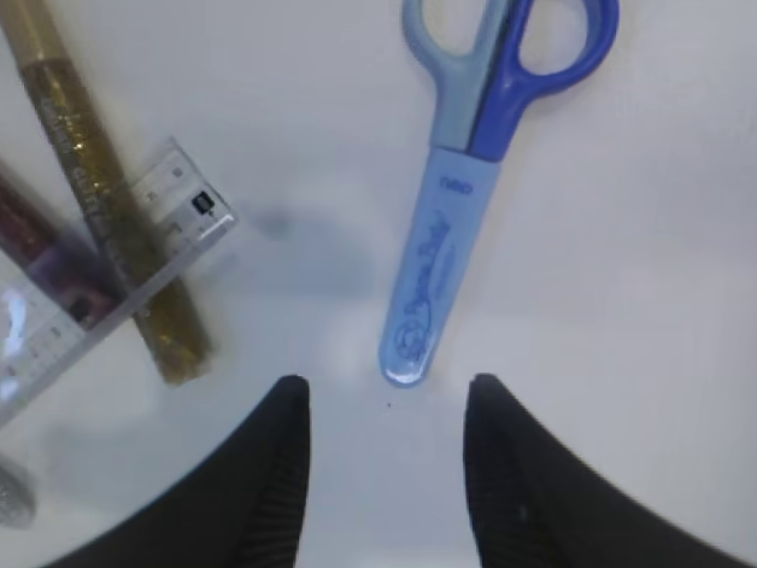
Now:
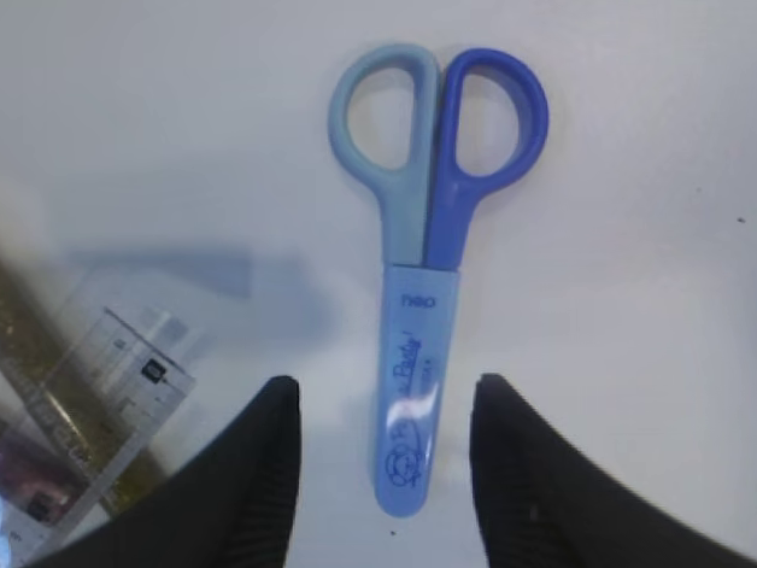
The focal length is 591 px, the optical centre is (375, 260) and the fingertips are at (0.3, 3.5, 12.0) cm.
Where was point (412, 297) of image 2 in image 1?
[451, 180]
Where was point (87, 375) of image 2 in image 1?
[145, 197]
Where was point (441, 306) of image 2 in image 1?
[476, 195]
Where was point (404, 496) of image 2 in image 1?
[405, 365]
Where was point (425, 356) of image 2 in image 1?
[451, 241]
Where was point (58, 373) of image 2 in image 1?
[120, 190]
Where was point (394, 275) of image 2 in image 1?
[438, 157]
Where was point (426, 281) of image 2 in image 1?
[466, 168]
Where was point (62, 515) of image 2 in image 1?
[97, 322]
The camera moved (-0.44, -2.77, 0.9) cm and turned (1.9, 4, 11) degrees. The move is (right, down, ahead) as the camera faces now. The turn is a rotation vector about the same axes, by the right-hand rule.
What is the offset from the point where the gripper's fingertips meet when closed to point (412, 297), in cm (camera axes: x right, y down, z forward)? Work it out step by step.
In image 1: (451, 180)
Lens distortion: small
Corrected for the turn = (451, 180) rotated by (-1.9, -4, -11) degrees = (395, 191)
Shift in y = 191 - 297 = -106 px
Pixels from centre = 191 - 260 = -69 px
Depth = (focal length * move down - pixels from centre * move ahead) / shift = (591 * (-2.77) - (-69) * 0.9) / (-106) = (-1637.07 - (-62.1)) / (-106) = -1574.97 / (-106) = 14.9 cm
Right of the camera = (x - centre x) * depth / focal length = (412 - 375) * 14.9 / 591 = 0.9 cm
Down from the camera = (y - centre y) * depth / focal length = (297 - 260) * 14.9 / 591 = 0.9 cm
From the fingertips = (right, down, depth) - fingertips = (0.9, 0.9, 14.9) - (0.3, 3.5, 12.0) = (0.6, -2.6, 2.9) cm
Between the fingers? no
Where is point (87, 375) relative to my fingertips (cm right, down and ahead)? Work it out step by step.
In image 1: (145, 197)
Lens distortion: small
Corrected for the turn = (145, 197) rotated by (-1.9, -4, -11) degrees = (91, 265)
Shift in y = 265 - 375 = -110 px
Pixels from centre = 265 - 260 = 5 px
Depth = (focal length * move down - pixels from centre * move ahead) / shift = (591 * (-2.77) - 5 * 0.9) / (-110) = (-1637.07 - 4.5) / (-110) = -1641.57 / (-110) = 14.9 cm
Right of the camera = (x - centre x) * depth / focal length = (87 - 375) * 14.9 / 591 = -7.3 cm
Down from the camera = (y - centre y) * depth / focal length = (375 - 260) * 14.9 / 591 = 2.9 cm
From the fingertips = (right, down, depth) - fingertips = (-7.3, 2.9, 14.9) - (0.3, 3.5, 12.0) = (-7.6, -0.6, 2.9) cm
Between the fingers? no
